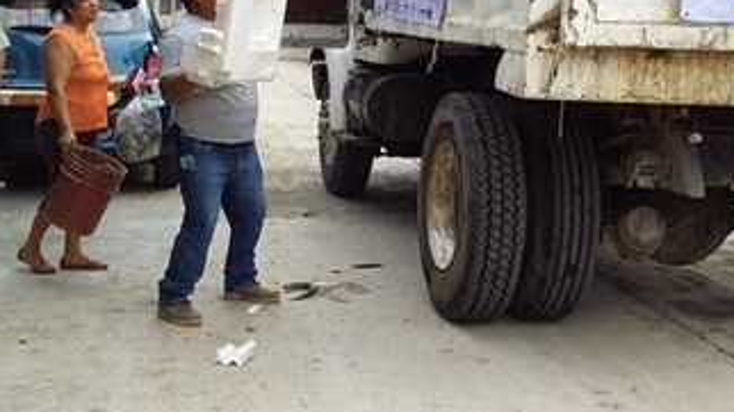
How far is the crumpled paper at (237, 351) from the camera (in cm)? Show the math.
Opposite edges: (214, 358), (254, 350)
Actual size ≈ 16.5 cm
Size in pixels = √((254 - 214)² + (358 - 350)²) = 41 px
Focal length ≈ 1250 px
Depth = focal length × actual size / size in pixels = 1250 × 16.5 / 41 = 503.0 cm
